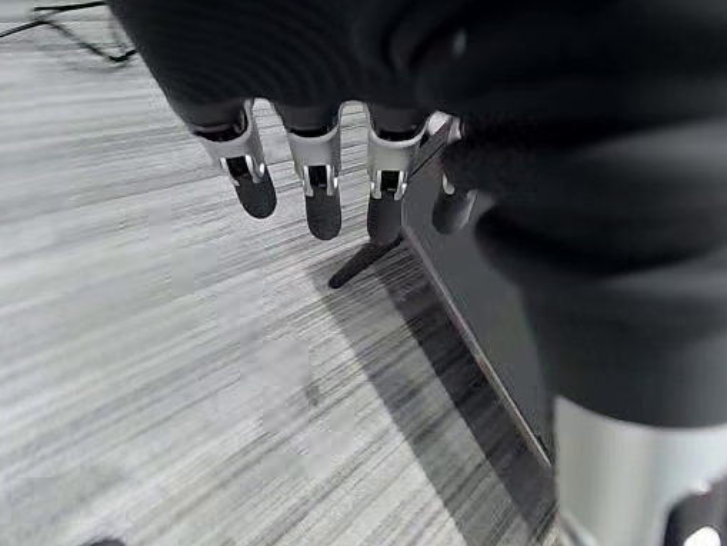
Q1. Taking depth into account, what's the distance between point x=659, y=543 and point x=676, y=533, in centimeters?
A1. 0.4 centimeters

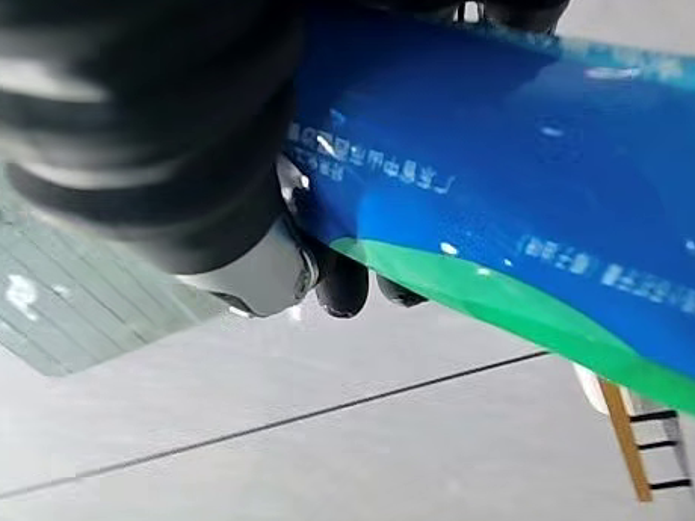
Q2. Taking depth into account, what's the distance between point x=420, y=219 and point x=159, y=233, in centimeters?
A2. 4.4 centimeters

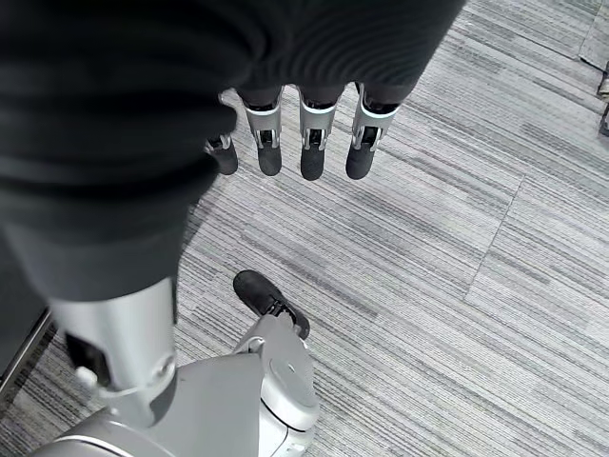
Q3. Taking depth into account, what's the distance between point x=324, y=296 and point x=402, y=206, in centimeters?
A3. 25.0 centimeters

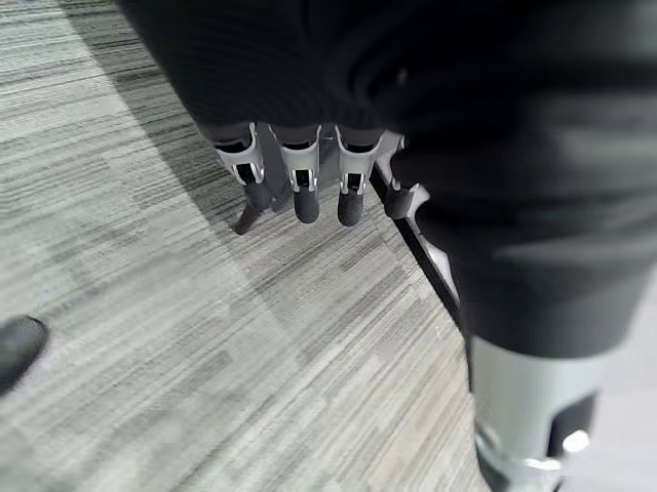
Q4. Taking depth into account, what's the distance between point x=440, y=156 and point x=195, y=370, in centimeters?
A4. 57.7 centimeters

